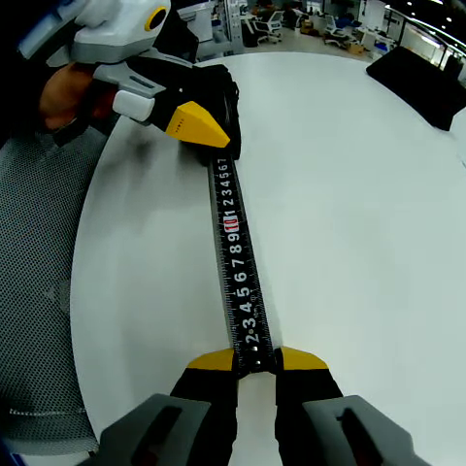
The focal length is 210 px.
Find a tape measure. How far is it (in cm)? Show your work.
Pixel: (243, 301)
Edge pixels: (219, 268), (254, 262)
Size in pixels = sqrt((254 - 219)**2 + (268 - 262)**2) = 36 px
Physical size ~ 2.1 cm
Distance from the camera = focal length * physical size / size in pixels = 210 * 2.1 / 36 = 12.2 cm
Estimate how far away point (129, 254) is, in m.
0.157
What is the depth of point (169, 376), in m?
0.120
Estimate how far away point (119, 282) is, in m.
0.148
